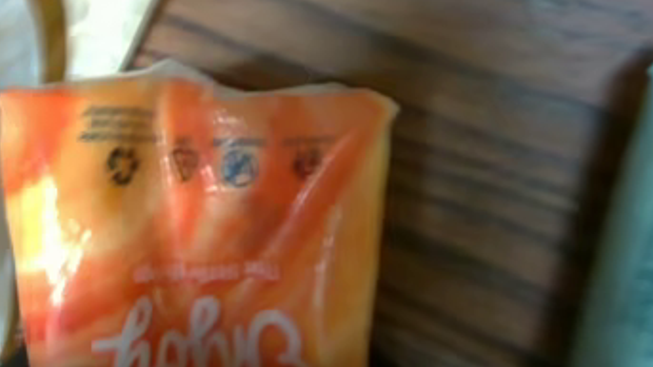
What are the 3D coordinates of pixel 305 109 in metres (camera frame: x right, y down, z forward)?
(-0.003, -0.009, 0.074)

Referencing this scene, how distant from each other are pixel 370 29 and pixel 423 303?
1.95 inches

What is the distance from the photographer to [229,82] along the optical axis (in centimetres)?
11.6

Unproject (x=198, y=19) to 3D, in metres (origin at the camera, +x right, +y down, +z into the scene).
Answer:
(-0.024, -0.031, 0.114)

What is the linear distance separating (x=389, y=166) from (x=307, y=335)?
0.05m

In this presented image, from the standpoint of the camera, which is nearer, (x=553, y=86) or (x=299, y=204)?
(x=299, y=204)

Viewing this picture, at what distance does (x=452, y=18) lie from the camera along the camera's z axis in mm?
108

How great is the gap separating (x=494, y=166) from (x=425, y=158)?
0.036 feet

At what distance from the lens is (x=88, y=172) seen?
0.226 feet

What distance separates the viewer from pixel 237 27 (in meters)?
0.11

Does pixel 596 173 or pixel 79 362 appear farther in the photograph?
pixel 596 173

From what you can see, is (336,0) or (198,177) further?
(336,0)

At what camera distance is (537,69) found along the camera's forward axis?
4.25 inches

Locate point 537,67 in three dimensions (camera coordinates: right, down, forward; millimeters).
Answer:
(34, -19, 108)

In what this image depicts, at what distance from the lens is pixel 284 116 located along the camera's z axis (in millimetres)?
73

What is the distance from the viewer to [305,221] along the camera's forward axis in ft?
0.24

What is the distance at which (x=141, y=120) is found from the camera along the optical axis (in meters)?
0.07

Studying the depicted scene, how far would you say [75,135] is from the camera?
0.225 ft

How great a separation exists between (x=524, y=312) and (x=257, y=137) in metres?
0.07

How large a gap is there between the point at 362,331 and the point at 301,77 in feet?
0.17
